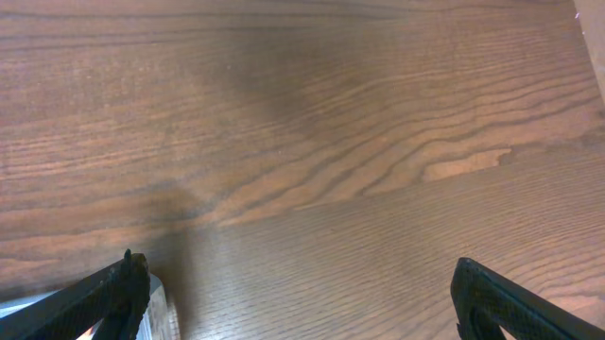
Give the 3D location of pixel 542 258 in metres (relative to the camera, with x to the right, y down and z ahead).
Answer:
(0.280, 0.104, 0.351)

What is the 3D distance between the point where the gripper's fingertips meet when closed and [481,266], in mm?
53

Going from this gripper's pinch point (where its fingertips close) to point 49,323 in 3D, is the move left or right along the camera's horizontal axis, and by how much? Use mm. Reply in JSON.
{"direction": "left", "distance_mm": 48}

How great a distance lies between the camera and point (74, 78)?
28.7 cm

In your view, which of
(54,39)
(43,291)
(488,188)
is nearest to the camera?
(43,291)

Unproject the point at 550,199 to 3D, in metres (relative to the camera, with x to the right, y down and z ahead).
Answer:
(0.299, 0.037, 0.362)

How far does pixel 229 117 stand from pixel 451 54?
270 millimetres

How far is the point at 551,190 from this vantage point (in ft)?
1.193

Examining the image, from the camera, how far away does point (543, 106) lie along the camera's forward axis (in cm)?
37.6

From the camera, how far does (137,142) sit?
29.0 centimetres

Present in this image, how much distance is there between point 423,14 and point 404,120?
13.5cm

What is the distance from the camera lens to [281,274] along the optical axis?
0.299 meters

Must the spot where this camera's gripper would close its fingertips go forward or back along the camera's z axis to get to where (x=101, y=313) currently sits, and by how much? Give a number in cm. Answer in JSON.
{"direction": "back", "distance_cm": 2.1}

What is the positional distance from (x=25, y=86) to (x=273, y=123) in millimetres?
230

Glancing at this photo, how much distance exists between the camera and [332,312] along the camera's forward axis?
0.994ft

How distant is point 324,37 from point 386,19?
0.079 metres

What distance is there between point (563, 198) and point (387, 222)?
23.1 cm

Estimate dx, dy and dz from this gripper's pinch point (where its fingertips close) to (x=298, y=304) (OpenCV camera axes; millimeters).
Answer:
(-1, 98, 203)

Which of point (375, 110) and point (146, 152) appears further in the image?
point (375, 110)

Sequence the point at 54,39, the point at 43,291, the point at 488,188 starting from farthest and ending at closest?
1. the point at 488,188
2. the point at 54,39
3. the point at 43,291

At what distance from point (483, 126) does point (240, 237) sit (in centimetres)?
30.3

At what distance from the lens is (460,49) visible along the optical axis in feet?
1.200

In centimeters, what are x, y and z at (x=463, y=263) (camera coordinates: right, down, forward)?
(4.9, 2.9, 9.1)

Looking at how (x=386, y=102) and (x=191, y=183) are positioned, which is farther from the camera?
(x=386, y=102)

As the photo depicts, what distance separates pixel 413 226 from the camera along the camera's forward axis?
1.076ft

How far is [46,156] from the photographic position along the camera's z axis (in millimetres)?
275

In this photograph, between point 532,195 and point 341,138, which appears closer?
point 341,138
